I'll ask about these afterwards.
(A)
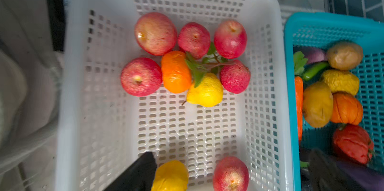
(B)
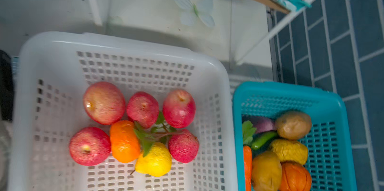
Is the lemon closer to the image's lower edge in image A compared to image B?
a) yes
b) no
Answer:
b) no
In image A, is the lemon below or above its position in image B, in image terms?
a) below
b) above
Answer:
b) above
